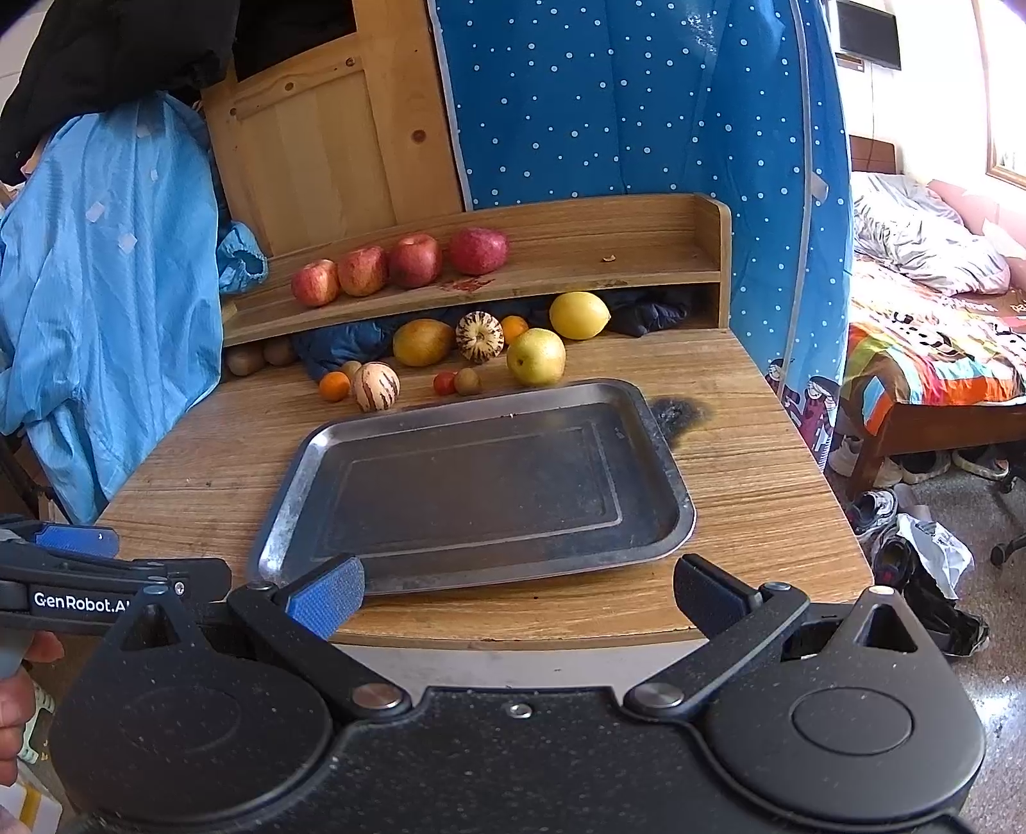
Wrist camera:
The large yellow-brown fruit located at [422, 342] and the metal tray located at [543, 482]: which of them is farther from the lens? The large yellow-brown fruit
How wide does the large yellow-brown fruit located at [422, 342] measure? 2.6 in
